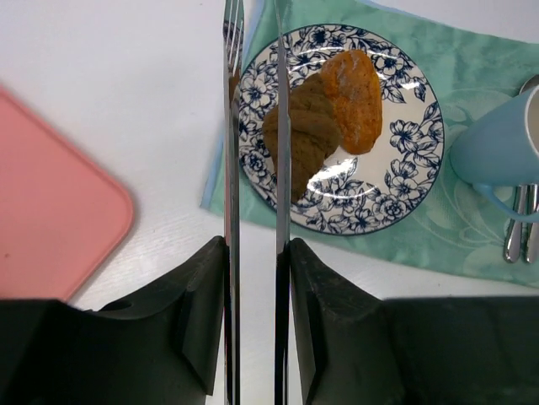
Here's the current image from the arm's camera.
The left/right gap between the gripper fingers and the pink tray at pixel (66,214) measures 7.1 inches to the left.
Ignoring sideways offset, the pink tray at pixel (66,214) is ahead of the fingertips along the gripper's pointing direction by 3.9 inches.
